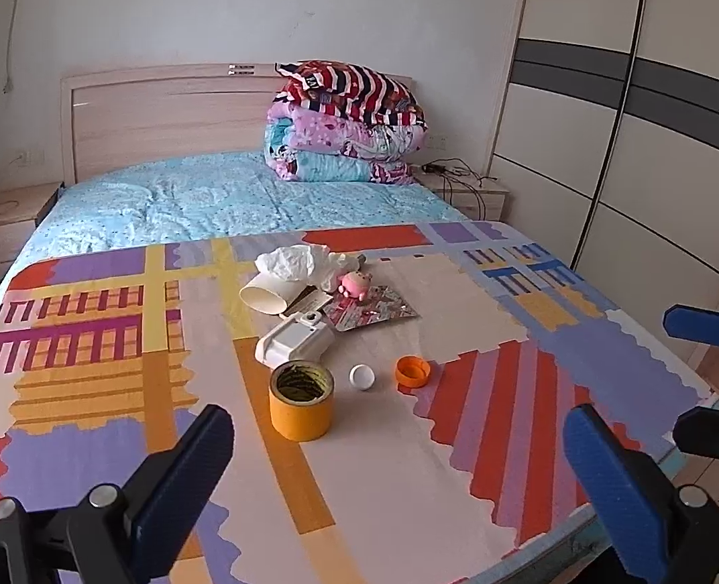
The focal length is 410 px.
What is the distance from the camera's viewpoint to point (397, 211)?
58.48 inches

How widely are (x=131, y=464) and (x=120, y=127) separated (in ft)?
6.130

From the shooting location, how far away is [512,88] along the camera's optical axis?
215.7 centimetres

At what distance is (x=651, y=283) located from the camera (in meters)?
1.551

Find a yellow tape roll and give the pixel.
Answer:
[301,397]

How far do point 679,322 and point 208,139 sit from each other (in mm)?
2007

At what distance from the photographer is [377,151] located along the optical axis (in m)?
1.684

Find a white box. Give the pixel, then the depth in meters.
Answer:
[294, 340], 0.348 meters

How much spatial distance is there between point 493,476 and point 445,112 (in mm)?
2273

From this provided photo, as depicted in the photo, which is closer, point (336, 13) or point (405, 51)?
point (336, 13)

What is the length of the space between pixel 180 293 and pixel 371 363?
0.219 meters

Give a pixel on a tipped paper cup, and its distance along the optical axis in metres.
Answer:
(264,297), 0.406 metres

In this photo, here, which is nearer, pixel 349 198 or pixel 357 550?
pixel 357 550

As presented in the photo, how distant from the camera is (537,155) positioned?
6.836ft

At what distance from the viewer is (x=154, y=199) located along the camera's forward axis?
1.354m

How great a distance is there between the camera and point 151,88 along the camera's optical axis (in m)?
1.547

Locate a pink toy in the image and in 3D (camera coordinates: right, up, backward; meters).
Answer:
[355,284], at (-0.004, 0.007, -0.422)

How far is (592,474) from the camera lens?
85 millimetres

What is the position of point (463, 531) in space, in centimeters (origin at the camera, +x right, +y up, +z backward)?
(6.5, -15.9, -23.3)

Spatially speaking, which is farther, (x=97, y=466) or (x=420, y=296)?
(x=420, y=296)

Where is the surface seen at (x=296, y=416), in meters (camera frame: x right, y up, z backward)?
(-0.044, -0.085, -0.272)

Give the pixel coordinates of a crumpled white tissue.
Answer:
(294,261)

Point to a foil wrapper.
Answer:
[375,310]
